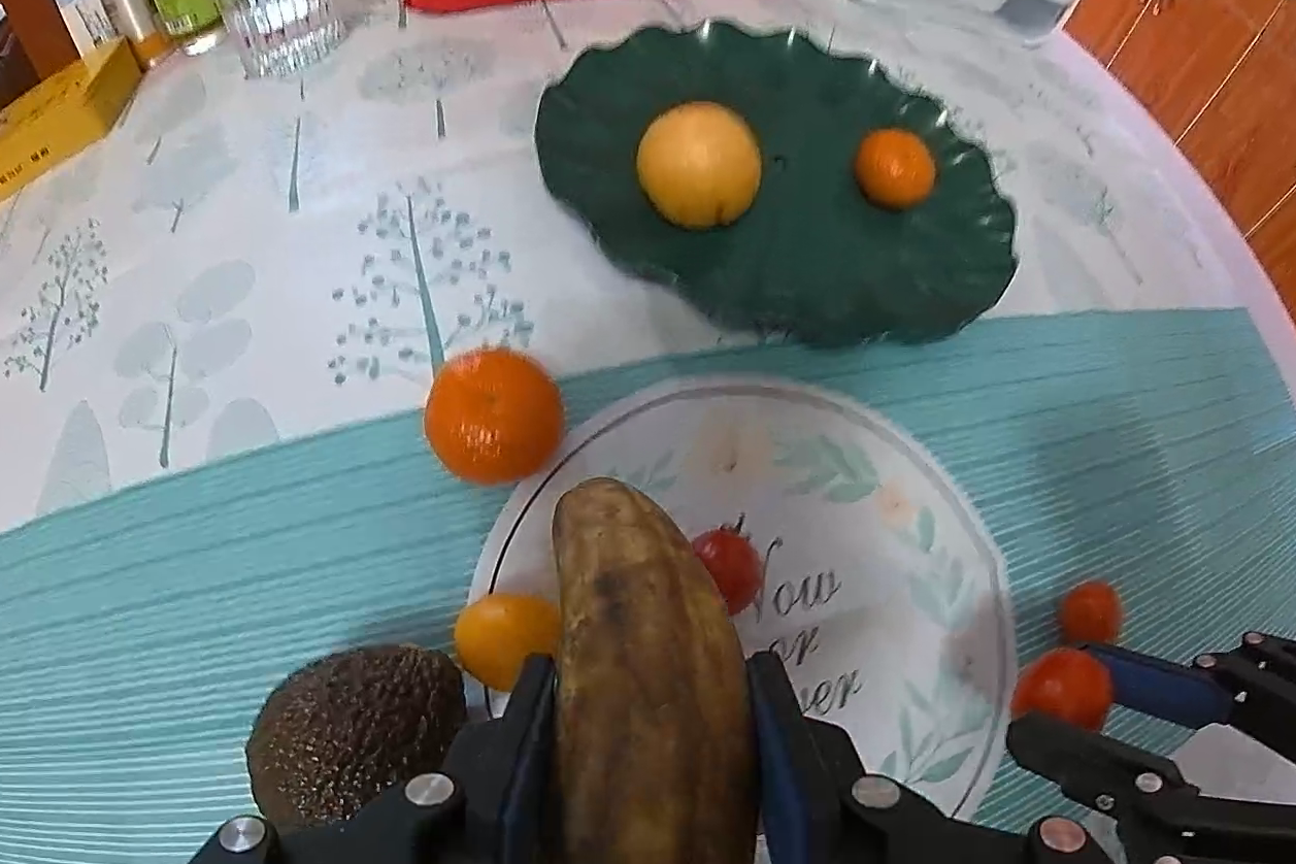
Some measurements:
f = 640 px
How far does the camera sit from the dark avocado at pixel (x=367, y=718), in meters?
0.141 m

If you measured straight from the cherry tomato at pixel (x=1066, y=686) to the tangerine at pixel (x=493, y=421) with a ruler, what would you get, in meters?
0.190 m

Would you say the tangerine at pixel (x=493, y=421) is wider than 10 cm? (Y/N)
N

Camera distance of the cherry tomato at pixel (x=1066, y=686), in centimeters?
14.9 cm

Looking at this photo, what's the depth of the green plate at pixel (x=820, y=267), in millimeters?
258 mm

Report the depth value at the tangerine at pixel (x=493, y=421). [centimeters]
19.0 cm

